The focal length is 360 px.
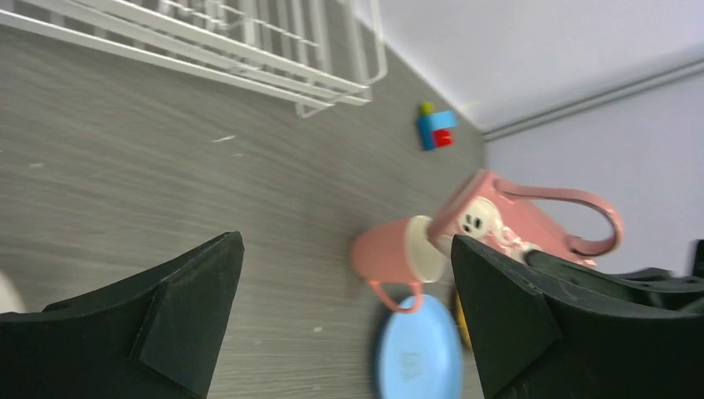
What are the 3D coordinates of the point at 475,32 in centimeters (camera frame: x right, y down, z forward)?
(23.0, -31.4, 66.6)

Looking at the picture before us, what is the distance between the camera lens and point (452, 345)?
0.582 metres

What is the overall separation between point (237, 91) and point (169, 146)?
0.108 metres

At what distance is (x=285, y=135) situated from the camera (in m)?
0.446

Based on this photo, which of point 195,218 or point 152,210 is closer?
point 152,210

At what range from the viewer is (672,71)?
2.347 feet

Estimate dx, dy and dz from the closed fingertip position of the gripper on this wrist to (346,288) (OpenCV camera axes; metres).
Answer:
(-0.004, 0.097, 0.319)

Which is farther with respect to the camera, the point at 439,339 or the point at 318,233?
the point at 439,339

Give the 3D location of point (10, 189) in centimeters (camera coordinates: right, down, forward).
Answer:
(-24.1, -0.7, 25.1)

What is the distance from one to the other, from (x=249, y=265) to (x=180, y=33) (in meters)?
0.222

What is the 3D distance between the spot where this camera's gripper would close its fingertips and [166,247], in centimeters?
23.5

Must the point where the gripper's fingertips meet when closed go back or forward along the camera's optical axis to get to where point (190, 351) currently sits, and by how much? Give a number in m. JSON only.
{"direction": "back", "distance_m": 0.047}

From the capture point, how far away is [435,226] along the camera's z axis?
11.73 inches

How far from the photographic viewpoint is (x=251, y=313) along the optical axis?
0.365 m

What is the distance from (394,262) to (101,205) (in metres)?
0.295

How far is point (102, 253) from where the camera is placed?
282mm

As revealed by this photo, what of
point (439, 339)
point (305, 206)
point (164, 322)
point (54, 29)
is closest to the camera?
point (164, 322)

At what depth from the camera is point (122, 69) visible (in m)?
0.321

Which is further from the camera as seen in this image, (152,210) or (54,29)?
(152,210)

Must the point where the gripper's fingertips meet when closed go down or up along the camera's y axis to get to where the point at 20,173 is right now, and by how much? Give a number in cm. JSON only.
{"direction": "up", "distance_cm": 3.8}

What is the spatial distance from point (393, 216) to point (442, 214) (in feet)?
0.915

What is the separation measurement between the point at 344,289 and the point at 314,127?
0.719 ft

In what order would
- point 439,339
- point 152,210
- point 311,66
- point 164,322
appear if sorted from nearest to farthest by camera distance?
point 164,322, point 152,210, point 311,66, point 439,339

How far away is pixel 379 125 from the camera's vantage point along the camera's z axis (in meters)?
0.599

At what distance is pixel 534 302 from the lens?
0.272 ft

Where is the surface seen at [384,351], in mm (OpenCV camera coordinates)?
(43, 199, 473)

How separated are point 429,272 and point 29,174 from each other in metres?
0.387
